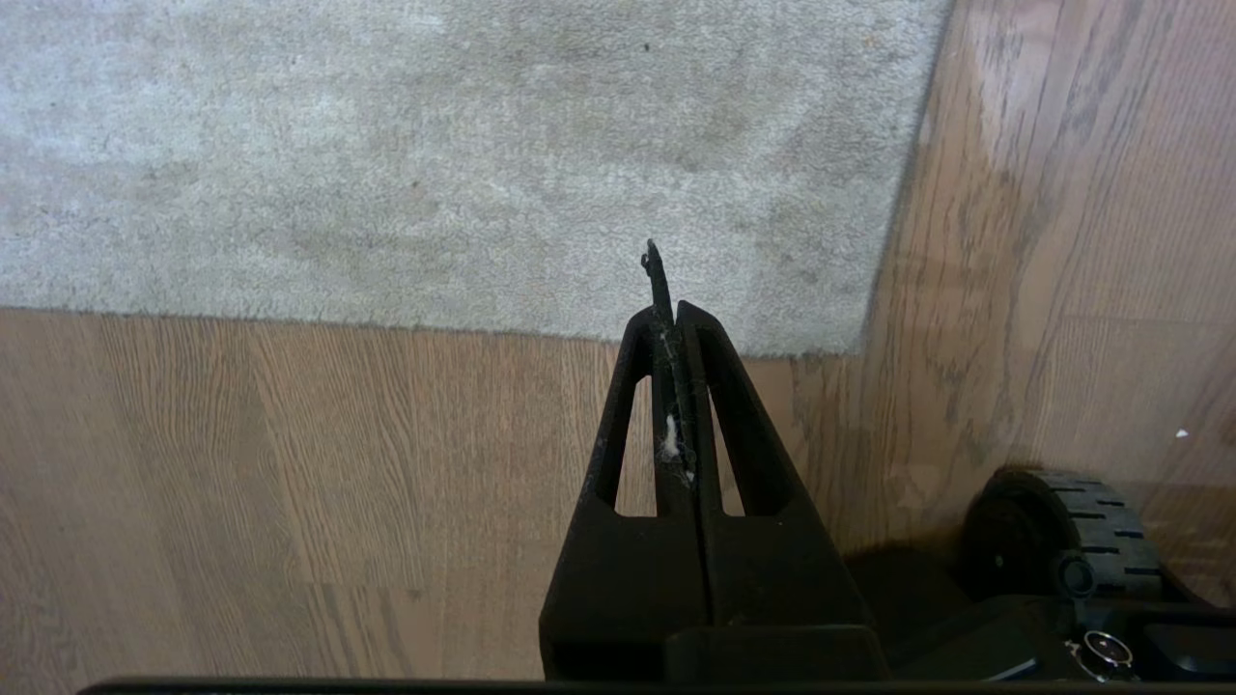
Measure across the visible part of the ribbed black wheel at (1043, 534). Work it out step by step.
True size ≈ 13.6 cm
Edges: (962, 533), (1144, 536)
Size in pixels = √((1144 - 962)² + (536 - 533)²) = 182 px
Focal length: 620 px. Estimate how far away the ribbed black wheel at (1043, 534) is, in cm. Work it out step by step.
Depth = focal length × true size / size in pixels = 620 × 13.6 / 182 = 46.3 cm
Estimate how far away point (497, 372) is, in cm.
50.5
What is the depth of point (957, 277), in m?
0.462
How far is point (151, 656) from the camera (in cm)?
68.0
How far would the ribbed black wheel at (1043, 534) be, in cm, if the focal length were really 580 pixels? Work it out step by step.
Depth = focal length × true size / size in pixels = 580 × 13.6 / 182 = 43.3 cm
